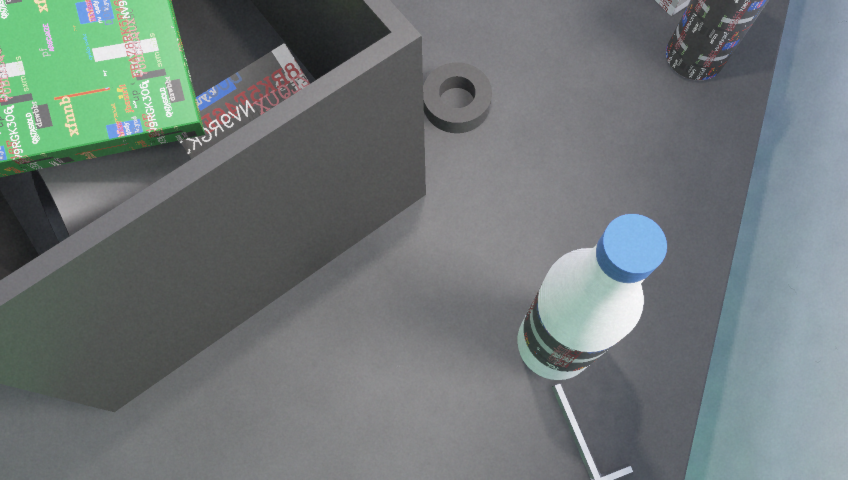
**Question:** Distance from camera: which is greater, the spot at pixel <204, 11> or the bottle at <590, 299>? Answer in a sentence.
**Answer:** The spot at pixel <204, 11> is deeper.

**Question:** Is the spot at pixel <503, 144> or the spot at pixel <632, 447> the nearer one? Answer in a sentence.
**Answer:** I'd say the spot at pixel <632, 447>.

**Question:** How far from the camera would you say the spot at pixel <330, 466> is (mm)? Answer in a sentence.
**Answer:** It's about 520 millimetres away.

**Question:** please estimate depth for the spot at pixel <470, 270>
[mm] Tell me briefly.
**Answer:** Depth: 570 millimetres.

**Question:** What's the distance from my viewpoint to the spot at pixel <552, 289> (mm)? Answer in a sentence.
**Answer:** I'd estimate 410 millimetres.

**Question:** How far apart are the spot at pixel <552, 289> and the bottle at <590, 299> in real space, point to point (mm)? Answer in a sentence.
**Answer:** It comes to 34 millimetres.

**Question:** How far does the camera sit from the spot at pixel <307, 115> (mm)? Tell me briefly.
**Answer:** 377 millimetres or so.

